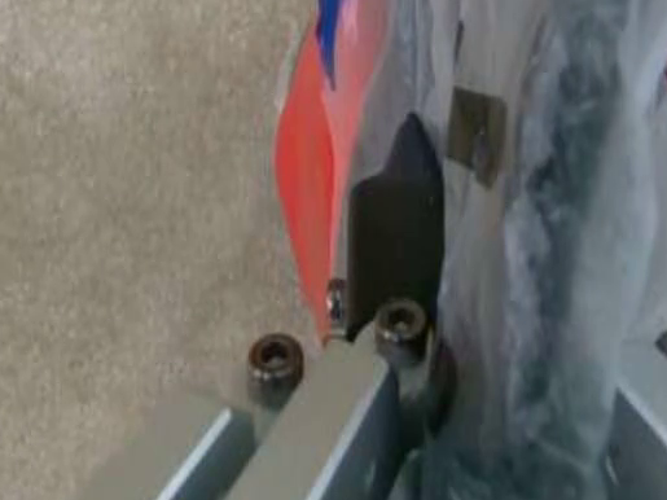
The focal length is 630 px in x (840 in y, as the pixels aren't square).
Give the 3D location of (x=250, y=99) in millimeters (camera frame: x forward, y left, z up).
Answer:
(442, 58, 80)

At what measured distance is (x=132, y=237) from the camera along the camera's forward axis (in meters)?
0.426

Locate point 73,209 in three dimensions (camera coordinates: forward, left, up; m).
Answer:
(0.425, 0.170, 0.021)

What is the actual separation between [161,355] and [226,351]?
41mm

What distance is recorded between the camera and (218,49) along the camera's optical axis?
1.448ft

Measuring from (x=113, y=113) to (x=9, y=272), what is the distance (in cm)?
10.0

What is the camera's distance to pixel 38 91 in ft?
1.404

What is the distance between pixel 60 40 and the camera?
43.1 centimetres

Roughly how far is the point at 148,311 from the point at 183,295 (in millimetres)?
23

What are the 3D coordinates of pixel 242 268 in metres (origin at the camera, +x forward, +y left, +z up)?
(0.433, 0.060, -0.008)

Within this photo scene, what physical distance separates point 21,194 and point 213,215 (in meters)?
0.123

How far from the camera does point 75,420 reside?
414 millimetres

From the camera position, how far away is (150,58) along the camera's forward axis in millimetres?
435

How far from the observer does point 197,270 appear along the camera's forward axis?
0.429m

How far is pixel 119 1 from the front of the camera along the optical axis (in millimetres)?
436

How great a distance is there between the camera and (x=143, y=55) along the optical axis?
1.427ft
